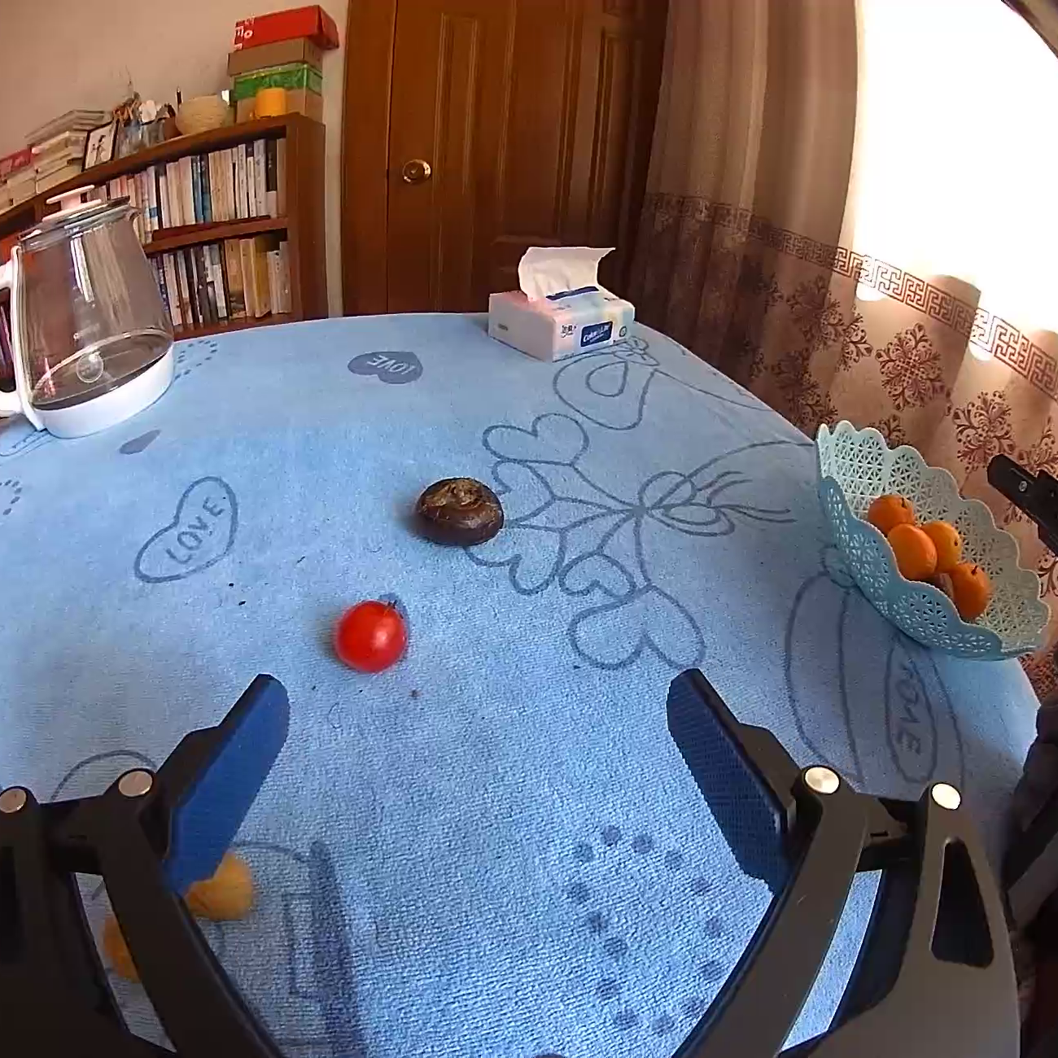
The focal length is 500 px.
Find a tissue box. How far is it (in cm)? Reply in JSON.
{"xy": [574, 321], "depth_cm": 43.0}
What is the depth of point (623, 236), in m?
1.17
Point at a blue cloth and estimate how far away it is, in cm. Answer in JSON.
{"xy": [484, 850], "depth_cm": 13.9}
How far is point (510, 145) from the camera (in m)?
1.02
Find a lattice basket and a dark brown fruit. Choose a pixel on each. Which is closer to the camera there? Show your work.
Lattice basket: pixel (859, 468), depth ≈ 29.8 cm
Dark brown fruit: pixel (457, 509), depth ≈ 24.1 cm
Comparison: 24.1 < 29.8
Closer: dark brown fruit
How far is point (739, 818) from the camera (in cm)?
7.0
